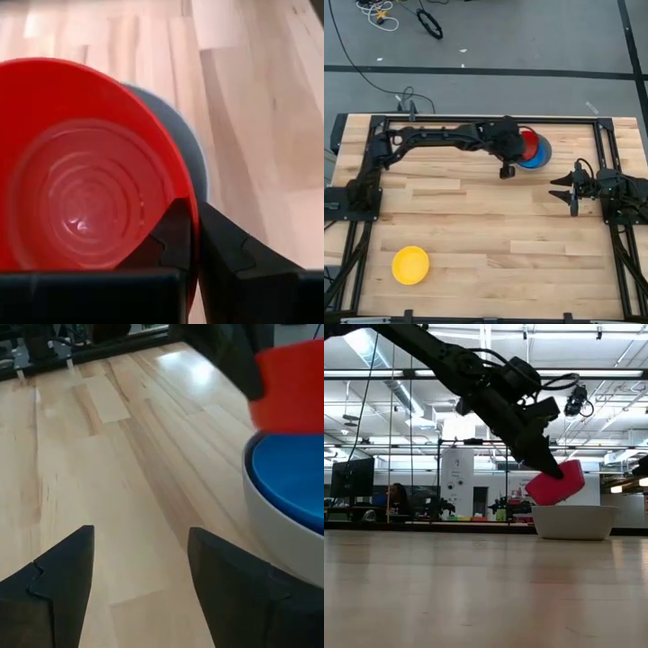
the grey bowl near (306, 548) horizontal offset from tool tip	9.6 centimeters to the right.
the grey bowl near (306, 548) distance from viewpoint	16.8 centimeters.
